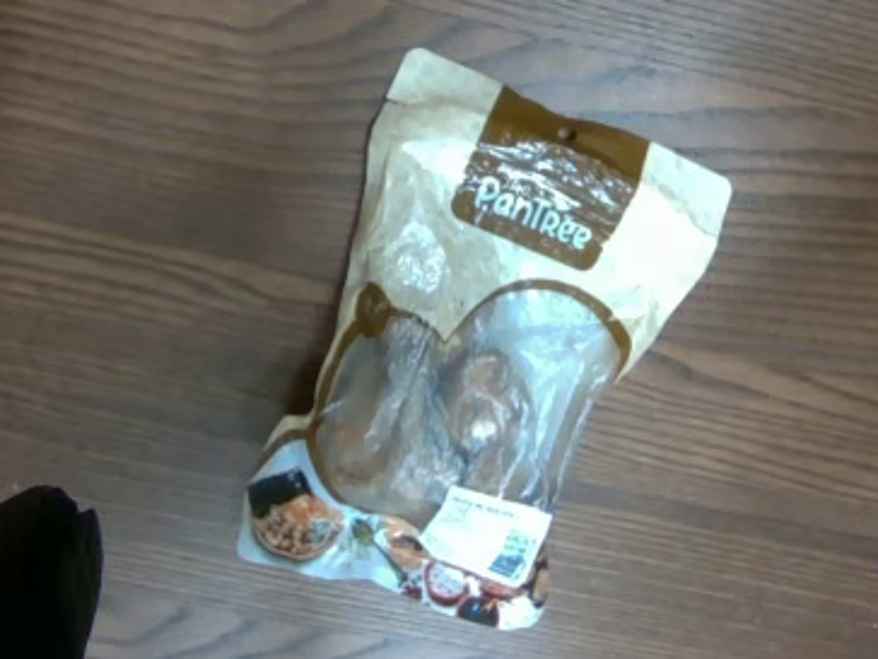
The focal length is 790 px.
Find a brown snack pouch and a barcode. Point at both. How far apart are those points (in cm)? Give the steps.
Brown snack pouch: at (539, 220), depth: about 33.3 cm
Barcode: at (512, 558), depth: about 33.2 cm
Offset across the image: about 14.4 cm
Depth offset = 33.3 - 33.2 = 0.1 cm
Distance = sqrt(offset across the image^2 + depth offset^2) = sqrt(14.4^2 + 0.1^2) = 14.4 cm
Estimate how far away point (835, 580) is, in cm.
38.2
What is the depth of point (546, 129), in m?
0.34
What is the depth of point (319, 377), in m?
0.33
